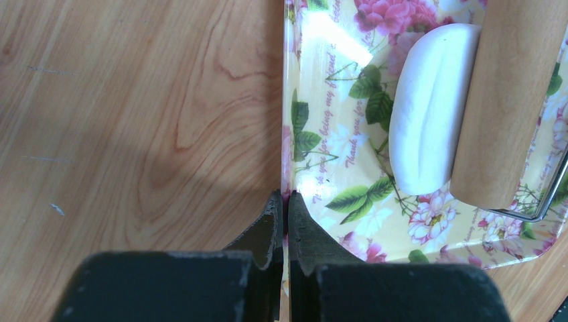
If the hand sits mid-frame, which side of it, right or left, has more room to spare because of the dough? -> Left.
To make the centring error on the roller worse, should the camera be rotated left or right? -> Left.
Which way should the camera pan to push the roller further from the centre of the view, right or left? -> Left.
